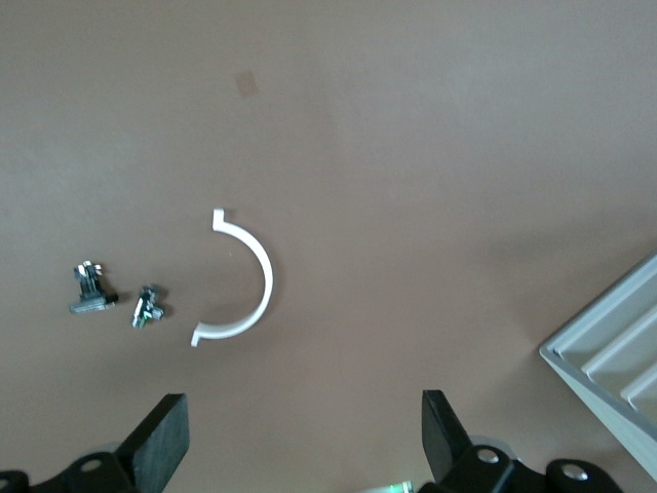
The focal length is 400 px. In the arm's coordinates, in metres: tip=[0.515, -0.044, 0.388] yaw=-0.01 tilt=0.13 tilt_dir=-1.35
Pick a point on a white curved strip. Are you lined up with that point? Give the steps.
White curved strip: pixel (206, 331)
Spot straight below the gripper: (315, 236)
Offset right in the image ≈ -0.159 m
Offset up in the image ≈ -0.133 m
Image right, in the arm's axes = (cos(yaw), sin(yaw)) = (cos(-0.01), sin(-0.01)) = (1.000, -0.010)
Image up, in the arm's axes = (-sin(yaw), cos(yaw)) = (0.010, 1.000)
Move = offset right × image right + offset up × image up = -0.159 × (1.000, -0.010) + (-0.133) × (0.010, 1.000) = (-0.160, -0.131) m
New position = tip + move = (0.515, -0.044) + (-0.160, -0.131) = (0.355, -0.175) m
Distance to move = √((-0.160)² + (-0.131)²) = 0.207 m
Lined up (within 0.02 m)? 0.207 ≥ 0.02, so no
